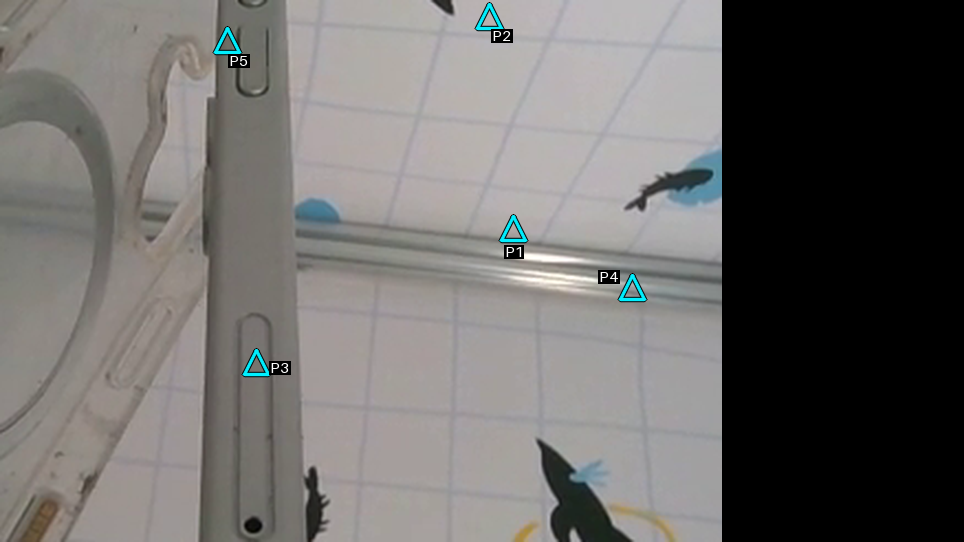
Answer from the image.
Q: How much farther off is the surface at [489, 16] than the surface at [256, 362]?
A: That's about 0.53m.
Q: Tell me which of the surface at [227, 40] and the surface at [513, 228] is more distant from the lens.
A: Probably the surface at [513, 228].
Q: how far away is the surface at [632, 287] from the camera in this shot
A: It's about 0.82m away.
